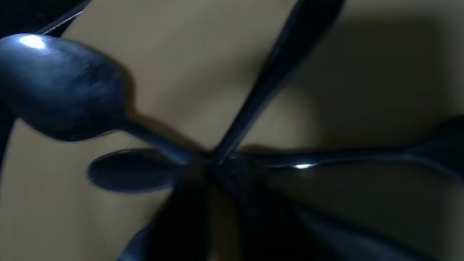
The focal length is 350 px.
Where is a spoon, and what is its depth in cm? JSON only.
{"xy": [57, 83], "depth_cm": 12.2}
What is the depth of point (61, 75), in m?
0.122
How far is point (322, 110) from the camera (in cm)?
12.0
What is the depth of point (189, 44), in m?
0.145
